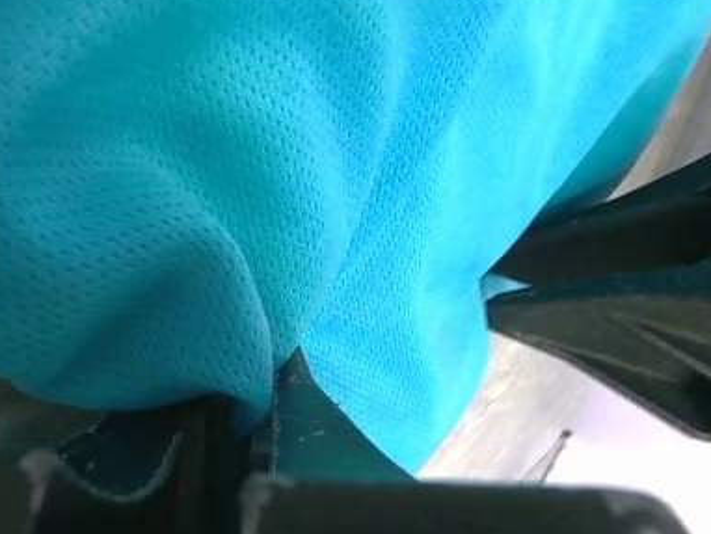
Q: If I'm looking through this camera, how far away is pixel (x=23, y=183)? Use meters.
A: 0.080 m
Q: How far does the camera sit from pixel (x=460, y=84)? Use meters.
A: 0.135 m
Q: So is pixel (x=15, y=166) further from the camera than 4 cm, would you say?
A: yes
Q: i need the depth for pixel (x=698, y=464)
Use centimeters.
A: 76.4 cm
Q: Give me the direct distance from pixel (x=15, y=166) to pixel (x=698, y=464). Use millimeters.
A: 809 mm
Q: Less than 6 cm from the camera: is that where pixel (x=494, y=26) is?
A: no
